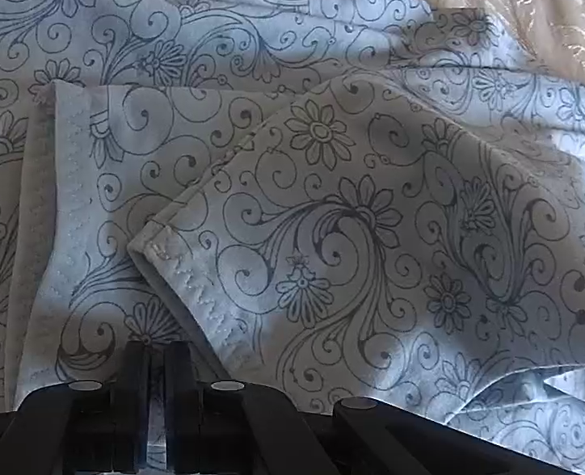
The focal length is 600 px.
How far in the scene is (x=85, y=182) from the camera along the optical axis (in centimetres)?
15.4

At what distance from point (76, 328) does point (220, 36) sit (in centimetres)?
9.5

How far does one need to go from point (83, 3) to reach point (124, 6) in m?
0.012

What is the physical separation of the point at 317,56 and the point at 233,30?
3.0 centimetres

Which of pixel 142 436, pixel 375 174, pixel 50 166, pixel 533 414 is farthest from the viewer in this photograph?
pixel 533 414

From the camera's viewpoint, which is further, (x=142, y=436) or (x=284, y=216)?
(x=284, y=216)

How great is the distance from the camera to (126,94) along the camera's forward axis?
16.0 cm

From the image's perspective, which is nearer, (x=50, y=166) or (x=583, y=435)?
(x=50, y=166)

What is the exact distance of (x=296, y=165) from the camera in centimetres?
16.8

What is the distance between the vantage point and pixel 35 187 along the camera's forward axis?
0.487 ft

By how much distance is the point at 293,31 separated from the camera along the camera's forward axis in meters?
0.184

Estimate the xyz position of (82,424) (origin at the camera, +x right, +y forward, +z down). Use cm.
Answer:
(-3.3, 8.9, 3.0)

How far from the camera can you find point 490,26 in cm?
21.1

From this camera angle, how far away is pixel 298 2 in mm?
190

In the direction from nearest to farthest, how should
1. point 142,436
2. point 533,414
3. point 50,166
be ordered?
point 142,436, point 50,166, point 533,414

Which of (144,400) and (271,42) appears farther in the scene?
(271,42)

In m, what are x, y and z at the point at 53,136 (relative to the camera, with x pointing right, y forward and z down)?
(-0.064, 0.152, -0.028)

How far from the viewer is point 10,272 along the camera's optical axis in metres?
0.147

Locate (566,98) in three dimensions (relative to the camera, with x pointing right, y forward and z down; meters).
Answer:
(0.109, 0.214, -0.051)

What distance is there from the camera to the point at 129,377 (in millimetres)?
109

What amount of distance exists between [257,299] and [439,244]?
0.179 ft

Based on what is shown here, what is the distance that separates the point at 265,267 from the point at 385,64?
86 mm

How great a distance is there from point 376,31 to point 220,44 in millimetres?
58
